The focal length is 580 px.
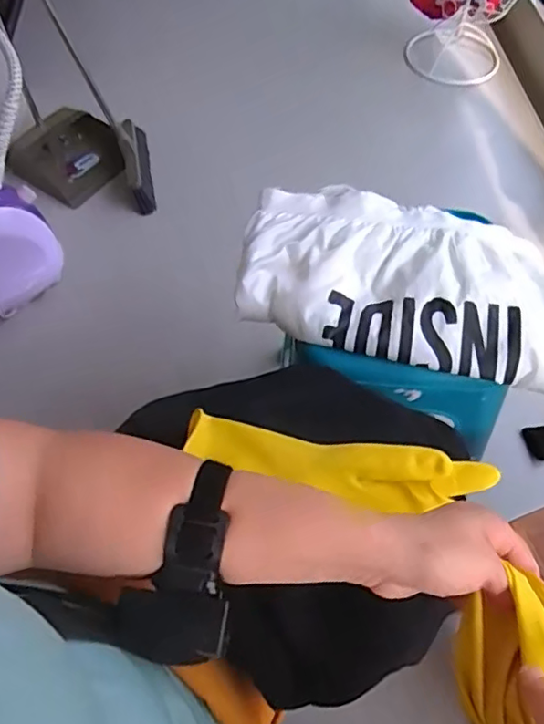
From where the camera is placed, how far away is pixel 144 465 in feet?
1.227

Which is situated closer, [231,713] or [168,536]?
[168,536]

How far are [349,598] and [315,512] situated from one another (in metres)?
0.145

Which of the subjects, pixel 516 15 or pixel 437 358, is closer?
pixel 437 358

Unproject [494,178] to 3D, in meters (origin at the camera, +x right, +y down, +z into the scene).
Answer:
(0.586, -0.483, 1.483)

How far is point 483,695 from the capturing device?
0.370 m

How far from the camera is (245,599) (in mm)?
469

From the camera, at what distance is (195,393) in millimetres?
652

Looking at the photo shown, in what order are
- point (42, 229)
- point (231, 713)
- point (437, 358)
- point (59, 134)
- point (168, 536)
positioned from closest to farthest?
point (168, 536) < point (231, 713) < point (437, 358) < point (42, 229) < point (59, 134)

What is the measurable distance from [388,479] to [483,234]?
405 millimetres

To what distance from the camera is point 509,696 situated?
0.352 m

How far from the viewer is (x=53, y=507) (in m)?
0.356

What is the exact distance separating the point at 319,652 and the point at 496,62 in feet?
5.587

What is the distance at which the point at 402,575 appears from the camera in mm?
366

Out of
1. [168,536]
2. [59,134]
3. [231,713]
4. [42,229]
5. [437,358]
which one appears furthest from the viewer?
[59,134]

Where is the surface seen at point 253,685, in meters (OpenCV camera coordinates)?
(-0.013, 0.244, 0.453)

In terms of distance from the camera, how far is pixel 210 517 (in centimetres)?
37.1

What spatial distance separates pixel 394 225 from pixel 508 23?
1213 millimetres

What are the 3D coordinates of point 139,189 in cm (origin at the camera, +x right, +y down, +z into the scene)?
(-30.7, -40.4, 135.5)

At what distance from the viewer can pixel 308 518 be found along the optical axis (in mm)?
375

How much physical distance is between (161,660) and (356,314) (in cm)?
44.4

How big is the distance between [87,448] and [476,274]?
0.515 m

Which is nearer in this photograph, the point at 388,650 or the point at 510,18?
the point at 388,650
